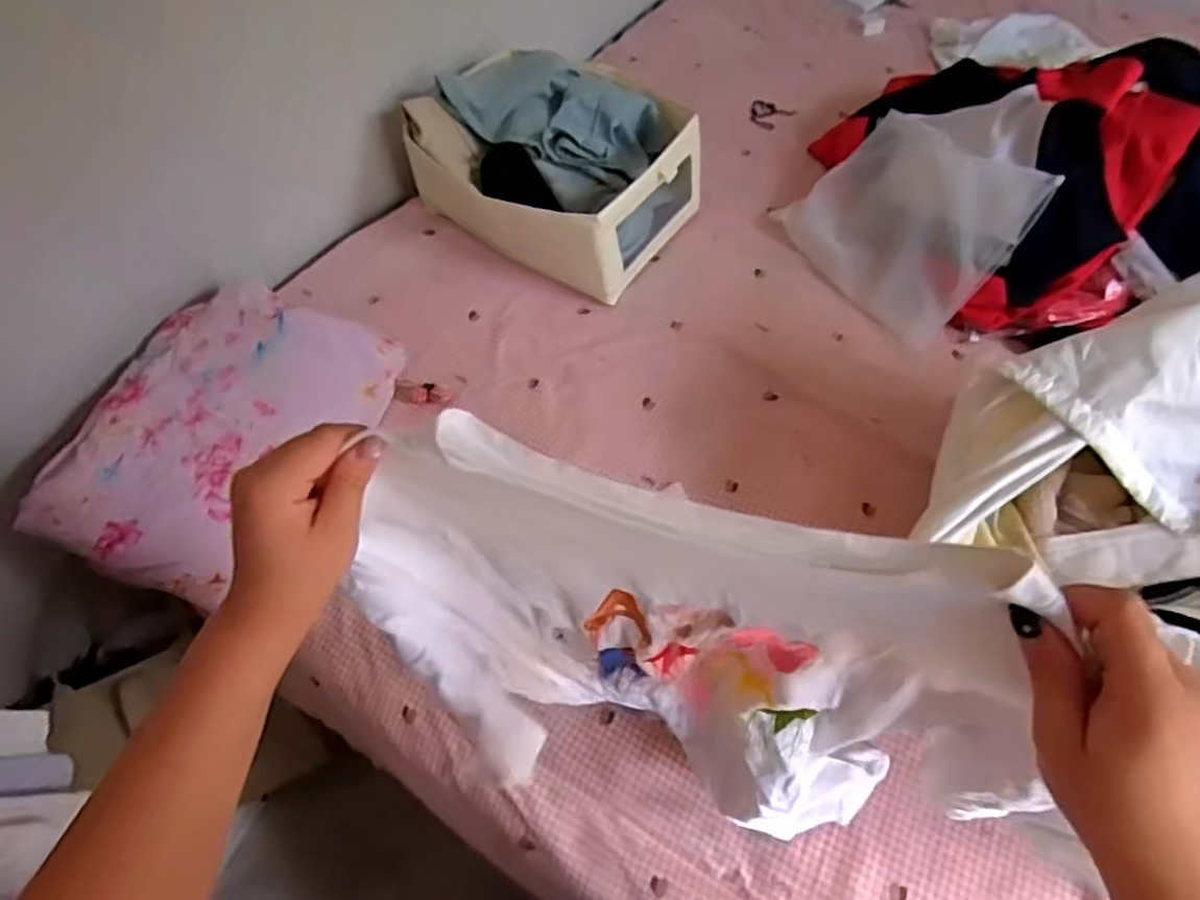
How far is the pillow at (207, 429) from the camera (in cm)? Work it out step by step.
Edges: (324, 315), (101, 573)
Physical size ≈ 41.9 cm
Size in pixels = √((324 - 101)² + (573 - 315)²) = 341 px
Focal length ≈ 710 px
Depth = focal length · physical size / size in pixels = 710 · 41.9 / 341 = 87.2 cm
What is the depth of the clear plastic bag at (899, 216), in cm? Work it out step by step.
Edges: (837, 289), (1048, 106)
Physical size ≈ 40.5 cm
Size in pixels = √((1048 - 837)² + (289 - 106)²) = 279 px
Depth = focal length · physical size / size in pixels = 710 · 40.5 / 279 = 103.1 cm
